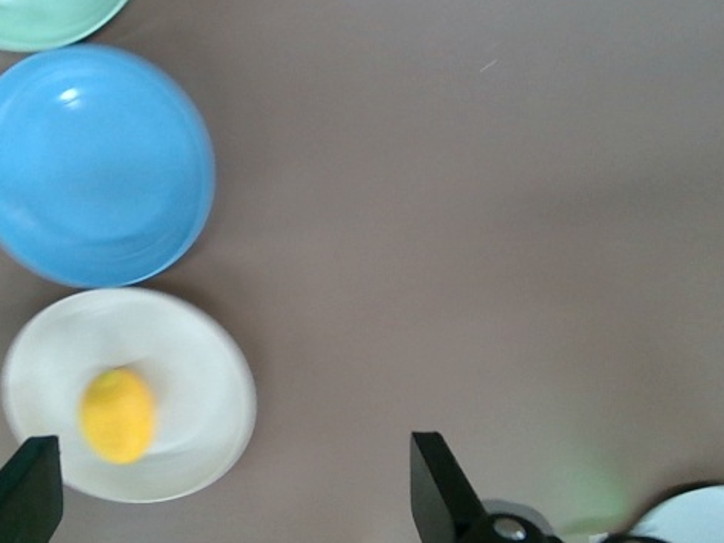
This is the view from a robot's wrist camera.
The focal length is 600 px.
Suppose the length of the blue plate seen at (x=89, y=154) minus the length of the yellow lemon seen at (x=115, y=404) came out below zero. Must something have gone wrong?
yes
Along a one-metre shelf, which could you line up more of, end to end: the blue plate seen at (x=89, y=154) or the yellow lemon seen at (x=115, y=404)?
the yellow lemon
